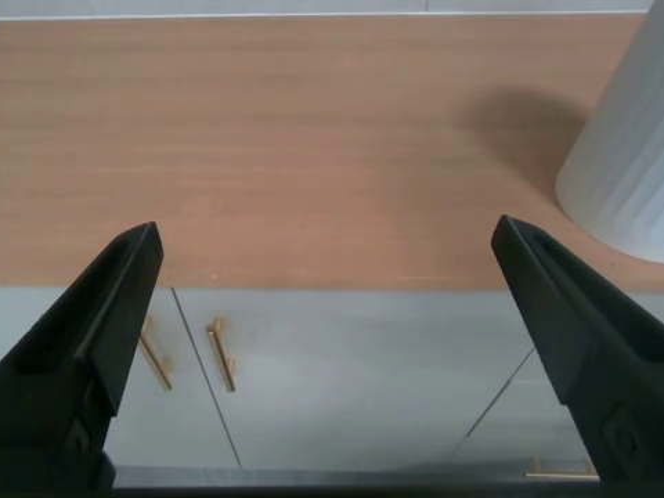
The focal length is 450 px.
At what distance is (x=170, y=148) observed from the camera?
0.535 meters

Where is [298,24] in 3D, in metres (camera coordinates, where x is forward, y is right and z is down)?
(0.801, -0.063, -0.406)

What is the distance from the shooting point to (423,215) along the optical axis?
19.14 inches

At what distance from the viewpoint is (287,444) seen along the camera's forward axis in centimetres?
89.6

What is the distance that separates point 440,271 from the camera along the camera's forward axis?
17.17 inches

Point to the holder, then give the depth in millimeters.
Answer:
(663, 152), 384 millimeters

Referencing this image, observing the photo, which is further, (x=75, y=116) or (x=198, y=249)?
(x=75, y=116)

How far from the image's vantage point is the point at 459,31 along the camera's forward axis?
2.673ft

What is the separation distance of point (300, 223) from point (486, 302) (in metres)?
0.202

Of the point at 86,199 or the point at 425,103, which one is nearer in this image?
the point at 86,199

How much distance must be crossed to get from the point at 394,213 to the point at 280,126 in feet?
0.674

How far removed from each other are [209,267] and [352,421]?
483 mm

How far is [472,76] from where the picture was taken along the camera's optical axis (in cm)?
70.7

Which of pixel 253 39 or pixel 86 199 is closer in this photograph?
pixel 86 199

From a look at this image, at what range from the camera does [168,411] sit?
720 mm

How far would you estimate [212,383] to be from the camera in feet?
2.044

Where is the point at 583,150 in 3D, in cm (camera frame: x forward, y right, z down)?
(45.7, 24.7, -9.8)

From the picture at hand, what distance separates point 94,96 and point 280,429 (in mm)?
635
